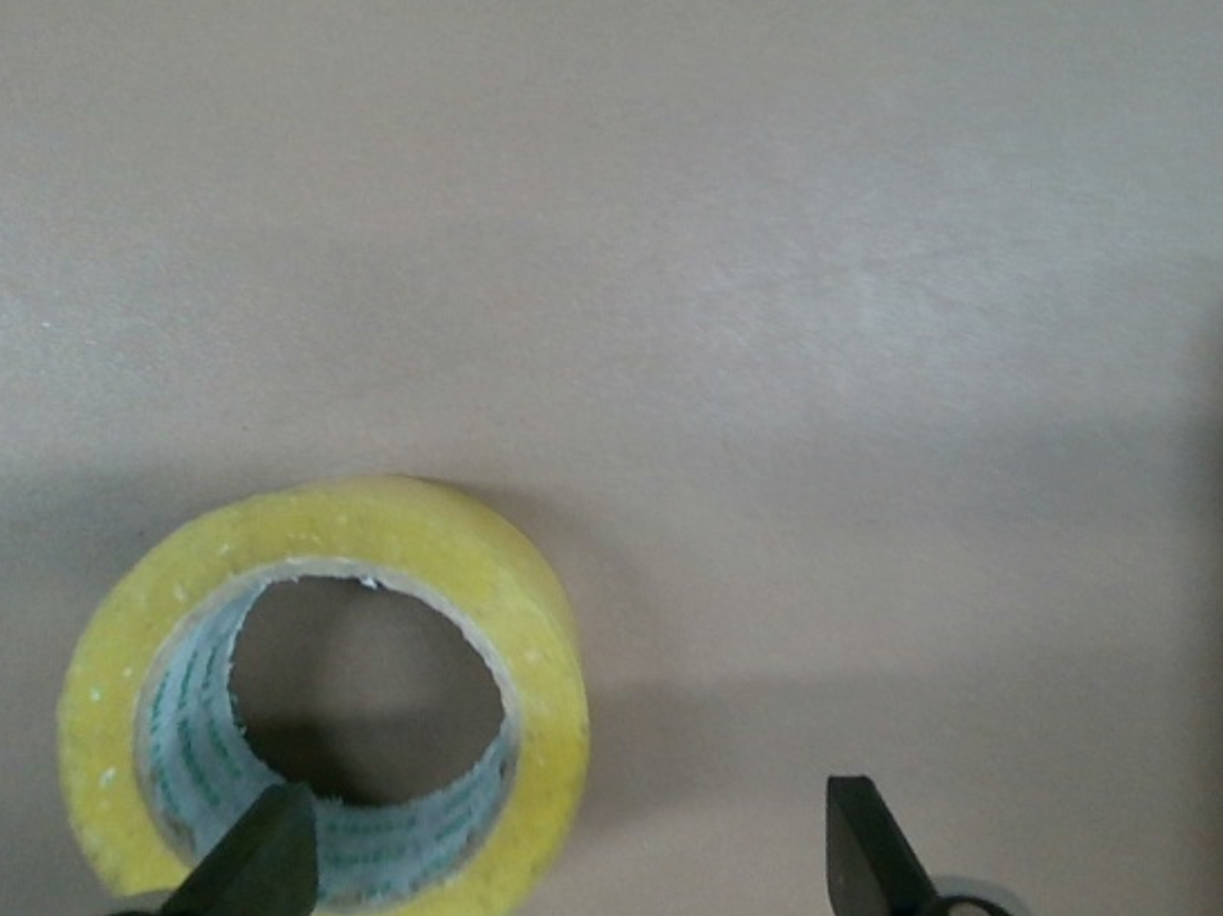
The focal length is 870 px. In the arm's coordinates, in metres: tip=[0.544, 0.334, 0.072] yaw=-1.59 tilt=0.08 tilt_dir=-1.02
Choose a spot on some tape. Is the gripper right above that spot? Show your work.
Tape: at (324, 726)
Where the gripper would land: (571, 746)
Error right in the picture ≈ -0.066 m
Error up in the picture ≈ -0.010 m, ignoring height (the point only appears above the landing spot because of the viewpoint)
Picture right, in the arm's axes = (cos(yaw), sin(yaw)) = (cos(-1.59), sin(-1.59)) = (-0.019, -1.000)
Picture up, in the arm's axes = (-sin(yaw), cos(yaw)) = (1.000, -0.019)
Move = error right × picture right + error up × picture up = -0.066 × (-0.019, -1.000) + (-0.010) × (1.000, -0.019) = (-0.009, 0.066) m
Target = tip + move = (0.544, 0.334) + (-0.009, 0.066) = (0.535, 0.400) m
Length of the move = √((-0.009)² + 0.066²) = 0.067 m
Lined up (within 0.02 m)? 0.067 ≥ 0.02, so no
